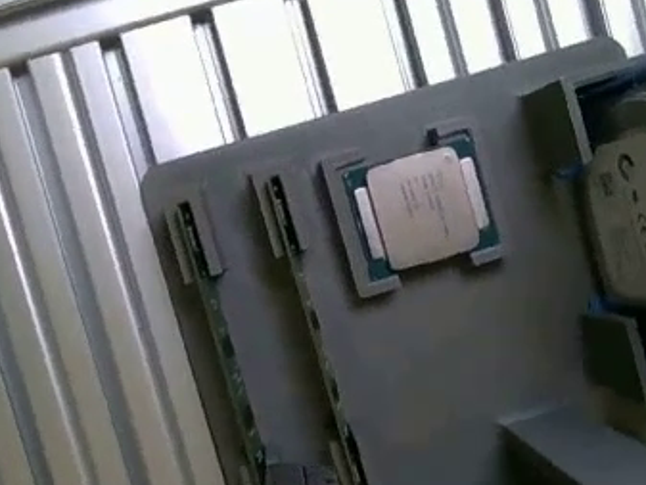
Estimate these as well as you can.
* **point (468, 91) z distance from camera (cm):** 32
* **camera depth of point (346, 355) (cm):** 32
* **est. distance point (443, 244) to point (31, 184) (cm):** 17
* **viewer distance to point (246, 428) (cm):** 29
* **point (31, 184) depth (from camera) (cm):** 31
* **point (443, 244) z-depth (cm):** 31
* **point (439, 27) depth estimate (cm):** 33
